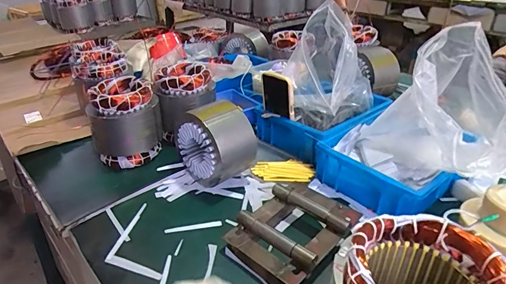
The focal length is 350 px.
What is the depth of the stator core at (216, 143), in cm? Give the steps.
Edges: (201, 106), (231, 177)
Physical size ≈ 15.3 cm
Apparent size = sqrt((231 - 201)^2 + (177 - 106)^2) = 77 px
Depth = focal length * physical size / apparent size = 350 * 15.3 / 77 = 69.5 cm
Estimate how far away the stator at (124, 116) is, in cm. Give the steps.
Edges: (124, 75), (123, 169)
Physical size ≈ 20.4 cm
Apparent size = sqrt((124 - 123)^2 + (169 - 75)^2) = 94 px
Depth = focal length * physical size / apparent size = 350 * 20.4 / 94 = 76.0 cm
